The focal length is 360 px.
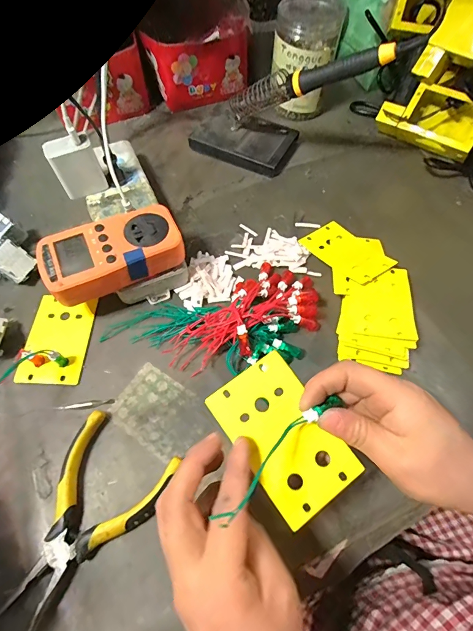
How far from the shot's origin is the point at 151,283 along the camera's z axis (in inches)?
14.11

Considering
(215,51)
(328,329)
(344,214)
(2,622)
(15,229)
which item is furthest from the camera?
(215,51)

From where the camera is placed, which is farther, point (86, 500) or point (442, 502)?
point (86, 500)

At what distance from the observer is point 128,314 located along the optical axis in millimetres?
365

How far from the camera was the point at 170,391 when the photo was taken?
33.1 centimetres

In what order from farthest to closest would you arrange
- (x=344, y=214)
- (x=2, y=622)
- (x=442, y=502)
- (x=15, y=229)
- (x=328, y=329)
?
(x=344, y=214), (x=15, y=229), (x=328, y=329), (x=2, y=622), (x=442, y=502)

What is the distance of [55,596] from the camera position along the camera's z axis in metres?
0.250

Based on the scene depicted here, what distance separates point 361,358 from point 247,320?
4.46 inches

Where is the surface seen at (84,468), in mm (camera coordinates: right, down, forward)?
(-126, 127, 295)

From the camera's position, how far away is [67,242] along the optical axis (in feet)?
1.088

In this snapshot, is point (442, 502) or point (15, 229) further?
point (15, 229)

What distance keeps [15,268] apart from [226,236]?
228 mm

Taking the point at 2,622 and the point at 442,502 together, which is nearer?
the point at 442,502

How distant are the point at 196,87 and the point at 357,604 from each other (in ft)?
2.100

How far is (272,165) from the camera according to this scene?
1.539 feet

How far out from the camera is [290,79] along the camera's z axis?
395 millimetres

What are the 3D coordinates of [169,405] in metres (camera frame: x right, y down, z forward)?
(-0.061, 0.082, 0.324)

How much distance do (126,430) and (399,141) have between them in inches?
20.45

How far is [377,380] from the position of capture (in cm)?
22.0

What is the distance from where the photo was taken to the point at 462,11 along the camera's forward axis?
1.360 ft

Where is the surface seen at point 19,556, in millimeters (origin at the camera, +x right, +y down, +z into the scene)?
(-161, 180, 266)

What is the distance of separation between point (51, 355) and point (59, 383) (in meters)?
0.029

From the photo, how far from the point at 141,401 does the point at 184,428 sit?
0.048 meters
